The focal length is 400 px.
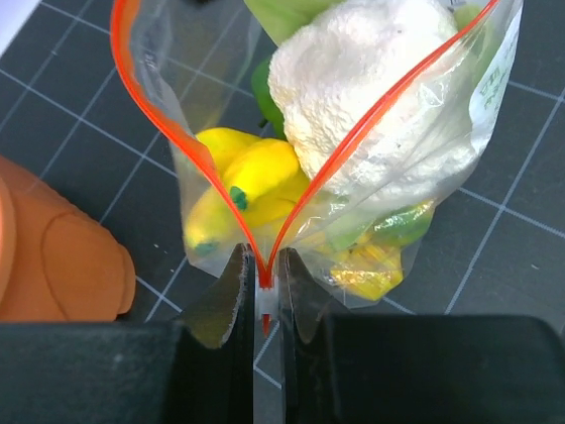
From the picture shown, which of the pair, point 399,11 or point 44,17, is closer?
point 399,11

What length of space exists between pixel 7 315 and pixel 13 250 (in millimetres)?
41

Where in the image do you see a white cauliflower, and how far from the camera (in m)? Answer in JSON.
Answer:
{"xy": [362, 93], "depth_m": 0.172}

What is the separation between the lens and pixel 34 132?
467 mm

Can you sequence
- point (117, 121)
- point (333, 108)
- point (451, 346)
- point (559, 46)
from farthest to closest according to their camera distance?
point (117, 121)
point (559, 46)
point (333, 108)
point (451, 346)

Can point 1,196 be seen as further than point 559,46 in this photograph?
No

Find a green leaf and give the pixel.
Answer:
[291, 6]

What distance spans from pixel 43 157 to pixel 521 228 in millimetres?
490

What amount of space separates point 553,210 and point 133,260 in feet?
1.199

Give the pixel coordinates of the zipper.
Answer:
(351,137)

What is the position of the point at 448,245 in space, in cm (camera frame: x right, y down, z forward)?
(13.1, 2.7, 31.5)

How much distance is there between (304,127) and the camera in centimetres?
19.2

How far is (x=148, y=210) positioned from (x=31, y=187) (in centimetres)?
10.7

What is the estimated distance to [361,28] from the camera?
0.178 m

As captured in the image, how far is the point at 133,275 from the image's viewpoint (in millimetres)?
377

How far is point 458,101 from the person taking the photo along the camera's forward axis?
0.155m

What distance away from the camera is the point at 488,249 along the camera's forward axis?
30.6 cm

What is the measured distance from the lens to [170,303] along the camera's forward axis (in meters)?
0.364

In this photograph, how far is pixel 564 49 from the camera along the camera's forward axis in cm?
33.0

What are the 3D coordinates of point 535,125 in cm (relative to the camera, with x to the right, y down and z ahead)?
(20.6, -7.0, 32.1)
